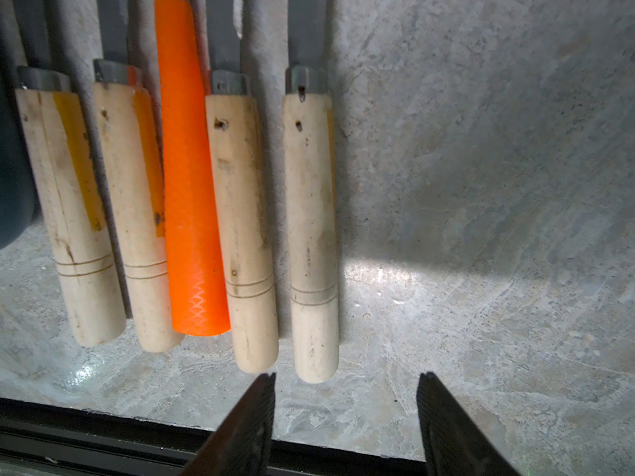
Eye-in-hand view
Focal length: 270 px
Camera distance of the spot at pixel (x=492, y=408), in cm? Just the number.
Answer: 14.6
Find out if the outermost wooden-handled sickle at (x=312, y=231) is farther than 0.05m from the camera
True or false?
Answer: true
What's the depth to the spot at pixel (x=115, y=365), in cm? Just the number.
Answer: 20.4
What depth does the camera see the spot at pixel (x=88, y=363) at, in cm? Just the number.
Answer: 20.9
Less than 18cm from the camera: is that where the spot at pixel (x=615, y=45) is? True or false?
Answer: true
